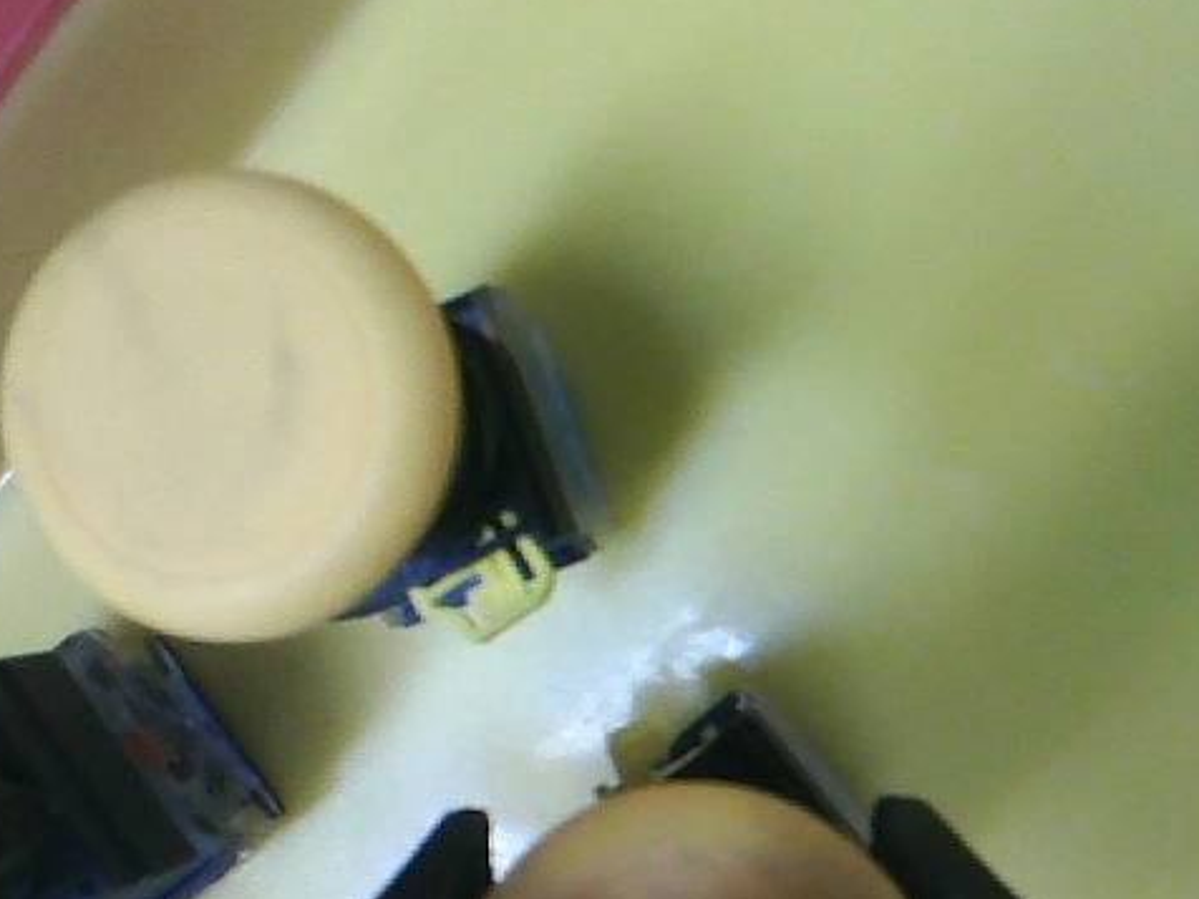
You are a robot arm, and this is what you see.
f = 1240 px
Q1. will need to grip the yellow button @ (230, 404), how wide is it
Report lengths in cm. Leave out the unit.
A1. 3.8

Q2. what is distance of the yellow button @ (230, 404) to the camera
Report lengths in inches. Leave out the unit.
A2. 3.9

